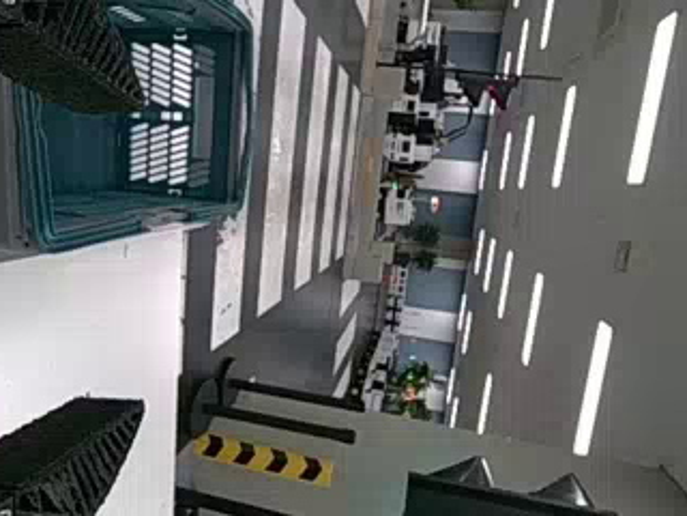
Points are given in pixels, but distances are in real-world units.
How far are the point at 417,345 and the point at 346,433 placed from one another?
10.849 metres

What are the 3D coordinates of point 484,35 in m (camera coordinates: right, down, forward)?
(3.728, -5.931, 12.488)

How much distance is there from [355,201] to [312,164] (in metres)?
2.659

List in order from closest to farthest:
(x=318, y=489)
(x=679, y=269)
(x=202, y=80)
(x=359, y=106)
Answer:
(x=202, y=80) < (x=318, y=489) < (x=679, y=269) < (x=359, y=106)

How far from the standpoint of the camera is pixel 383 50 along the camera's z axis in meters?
6.607

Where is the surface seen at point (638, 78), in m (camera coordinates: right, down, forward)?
(2.520, -1.538, 4.062)

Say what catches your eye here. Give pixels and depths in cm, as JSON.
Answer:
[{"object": "crate", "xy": [44, 162], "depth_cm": 23.9}]

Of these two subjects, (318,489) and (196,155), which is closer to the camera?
(196,155)

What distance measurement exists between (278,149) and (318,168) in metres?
1.233

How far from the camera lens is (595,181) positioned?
4742 millimetres

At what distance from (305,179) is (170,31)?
12.271 ft

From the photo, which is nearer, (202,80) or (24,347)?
(24,347)

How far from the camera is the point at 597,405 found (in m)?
3.923

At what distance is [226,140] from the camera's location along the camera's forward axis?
503mm

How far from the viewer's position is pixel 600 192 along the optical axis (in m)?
4.572

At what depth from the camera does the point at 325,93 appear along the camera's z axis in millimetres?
4418

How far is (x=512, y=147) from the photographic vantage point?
984.2cm

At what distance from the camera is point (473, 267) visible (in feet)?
40.271
